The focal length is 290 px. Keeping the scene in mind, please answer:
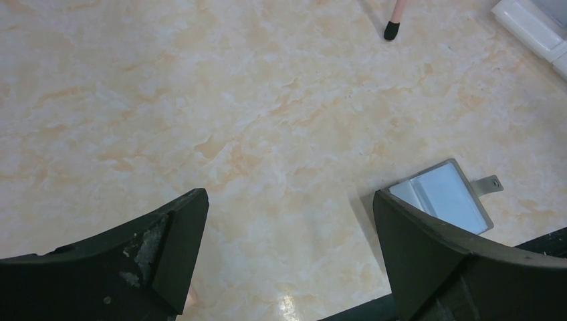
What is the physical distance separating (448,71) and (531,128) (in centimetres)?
14.7

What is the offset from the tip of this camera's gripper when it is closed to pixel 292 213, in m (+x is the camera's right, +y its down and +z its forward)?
(0.005, 0.048, 0.220)

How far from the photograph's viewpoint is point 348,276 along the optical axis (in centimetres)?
35.3

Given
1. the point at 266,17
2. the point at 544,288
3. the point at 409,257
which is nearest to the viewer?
the point at 544,288

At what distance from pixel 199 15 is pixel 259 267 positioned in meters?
0.381

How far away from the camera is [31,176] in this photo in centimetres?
35.9

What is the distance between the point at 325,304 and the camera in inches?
13.48

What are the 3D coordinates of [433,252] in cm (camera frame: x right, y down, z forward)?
(4.4, 2.8, 8.6)

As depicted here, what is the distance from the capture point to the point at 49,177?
36.0cm

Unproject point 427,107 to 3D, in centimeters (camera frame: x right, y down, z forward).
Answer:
(20.6, -7.9, 42.5)

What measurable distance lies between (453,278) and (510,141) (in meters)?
0.448

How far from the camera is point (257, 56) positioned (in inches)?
16.92

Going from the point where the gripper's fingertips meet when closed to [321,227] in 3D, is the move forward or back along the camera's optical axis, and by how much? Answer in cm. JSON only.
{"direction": "forward", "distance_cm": 21.7}

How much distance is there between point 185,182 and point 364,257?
0.245 m

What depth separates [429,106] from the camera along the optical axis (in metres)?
0.426

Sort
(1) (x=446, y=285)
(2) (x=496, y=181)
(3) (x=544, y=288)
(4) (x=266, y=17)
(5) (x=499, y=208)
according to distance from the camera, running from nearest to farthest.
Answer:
(3) (x=544, y=288)
(1) (x=446, y=285)
(2) (x=496, y=181)
(5) (x=499, y=208)
(4) (x=266, y=17)

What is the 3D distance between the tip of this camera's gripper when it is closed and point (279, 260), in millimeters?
228

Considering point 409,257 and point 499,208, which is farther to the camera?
point 499,208

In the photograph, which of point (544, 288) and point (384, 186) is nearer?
point (544, 288)

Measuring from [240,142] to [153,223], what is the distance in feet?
0.980

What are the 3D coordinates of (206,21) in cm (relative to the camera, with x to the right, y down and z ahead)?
(-12.5, -21.3, 44.1)

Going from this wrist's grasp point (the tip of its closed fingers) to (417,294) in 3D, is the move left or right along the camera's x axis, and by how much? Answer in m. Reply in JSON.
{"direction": "right", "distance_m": 0.044}

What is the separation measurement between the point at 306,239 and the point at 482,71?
0.380 m

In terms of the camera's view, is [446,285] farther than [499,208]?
No

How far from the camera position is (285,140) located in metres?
0.396

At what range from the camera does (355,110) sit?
41.6 cm

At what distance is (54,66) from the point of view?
40.3cm
